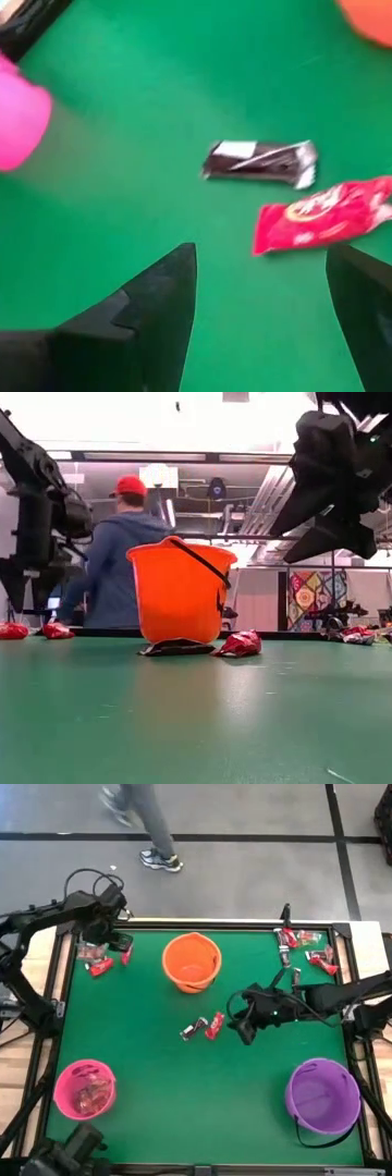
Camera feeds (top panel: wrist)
### How far must I translate sideways so my jaws align with the red candy located at (326, 214)?
38 millimetres right, approximately.

### Along the tool's pointing axis, how far past the tip is the red candy located at (326, 214)?
Roughly 80 millimetres ahead of the tips.

